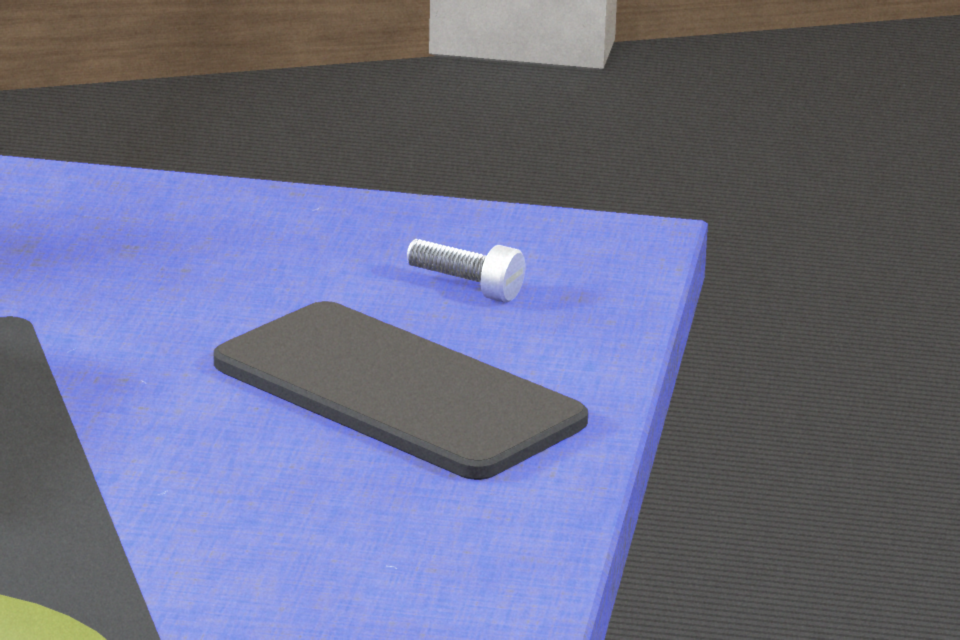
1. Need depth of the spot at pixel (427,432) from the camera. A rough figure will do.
1.3 metres.
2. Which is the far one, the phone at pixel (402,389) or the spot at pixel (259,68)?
The spot at pixel (259,68).
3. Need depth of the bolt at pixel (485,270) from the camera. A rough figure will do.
1.5 metres.
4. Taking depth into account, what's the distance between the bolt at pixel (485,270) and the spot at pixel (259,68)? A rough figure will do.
2.7 metres.
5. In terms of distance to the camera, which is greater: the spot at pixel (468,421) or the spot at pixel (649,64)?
The spot at pixel (649,64).
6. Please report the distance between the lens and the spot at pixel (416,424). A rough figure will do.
1.3 metres.
